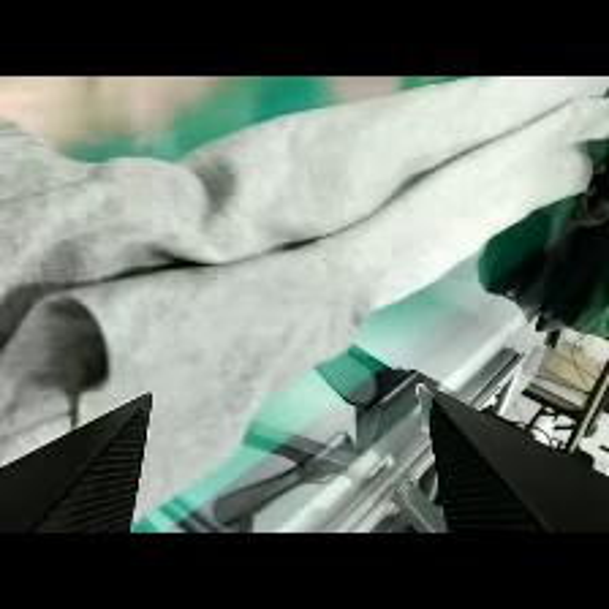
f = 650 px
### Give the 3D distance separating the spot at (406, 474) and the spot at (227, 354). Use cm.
41.0cm

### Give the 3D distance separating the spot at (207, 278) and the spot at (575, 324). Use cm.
66.0cm

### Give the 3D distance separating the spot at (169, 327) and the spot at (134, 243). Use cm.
5.0cm

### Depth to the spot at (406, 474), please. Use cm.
69.5cm

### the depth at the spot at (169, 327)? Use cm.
29.7cm

